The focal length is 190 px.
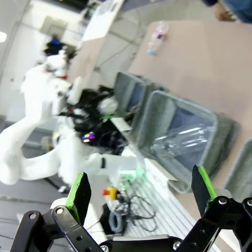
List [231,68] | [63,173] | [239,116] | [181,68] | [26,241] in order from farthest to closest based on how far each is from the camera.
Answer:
[63,173] > [181,68] > [231,68] > [239,116] > [26,241]

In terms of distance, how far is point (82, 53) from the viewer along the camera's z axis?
2335 mm

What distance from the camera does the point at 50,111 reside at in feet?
2.025

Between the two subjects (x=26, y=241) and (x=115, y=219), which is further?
(x=115, y=219)

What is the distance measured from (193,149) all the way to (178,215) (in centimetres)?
33.2

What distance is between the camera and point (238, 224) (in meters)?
0.084

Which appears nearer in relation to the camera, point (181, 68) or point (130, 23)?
point (181, 68)

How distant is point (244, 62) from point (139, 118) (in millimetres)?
416

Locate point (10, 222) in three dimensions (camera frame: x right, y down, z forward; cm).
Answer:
(-215.0, 175.4, 277.3)

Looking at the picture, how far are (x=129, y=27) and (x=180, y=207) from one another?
85.72 inches

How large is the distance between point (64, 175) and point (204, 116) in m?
0.634

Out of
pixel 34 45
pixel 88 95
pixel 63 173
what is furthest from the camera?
pixel 34 45

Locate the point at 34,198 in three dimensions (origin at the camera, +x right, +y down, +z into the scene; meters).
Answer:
(-1.915, 1.490, 3.503)

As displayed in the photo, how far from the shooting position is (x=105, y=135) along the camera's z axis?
243.8cm

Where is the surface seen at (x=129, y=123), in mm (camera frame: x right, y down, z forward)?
(16, -11, 884)

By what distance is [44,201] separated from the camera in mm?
3558

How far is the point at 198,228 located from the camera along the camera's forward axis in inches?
2.85

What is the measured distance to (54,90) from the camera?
571mm

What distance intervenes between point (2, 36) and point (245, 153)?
15.303ft

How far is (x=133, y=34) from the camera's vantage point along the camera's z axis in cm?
224.8

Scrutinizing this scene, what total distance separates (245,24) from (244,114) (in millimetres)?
294

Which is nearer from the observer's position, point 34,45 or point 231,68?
point 231,68

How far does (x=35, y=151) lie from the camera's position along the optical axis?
15.171ft
